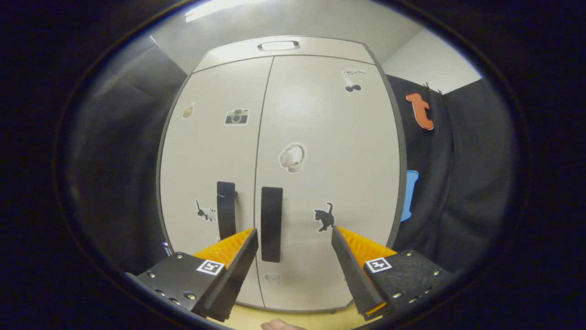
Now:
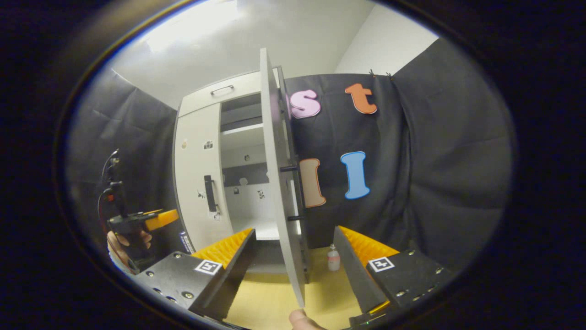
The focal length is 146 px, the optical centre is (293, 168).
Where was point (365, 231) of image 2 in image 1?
hidden
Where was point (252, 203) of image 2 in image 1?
hidden
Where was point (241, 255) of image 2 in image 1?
on the gripper
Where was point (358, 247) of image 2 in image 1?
on the gripper
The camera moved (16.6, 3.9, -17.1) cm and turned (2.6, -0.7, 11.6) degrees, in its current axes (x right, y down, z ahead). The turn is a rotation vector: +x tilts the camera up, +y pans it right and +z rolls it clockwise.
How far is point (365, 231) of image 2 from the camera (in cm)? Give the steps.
Same point in image 1: hidden, so can't triangulate
Estimated depth ≈ 79.9 cm
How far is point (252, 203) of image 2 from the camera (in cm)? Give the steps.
Same point in image 1: hidden, so can't triangulate
Estimated depth ≈ 75.2 cm
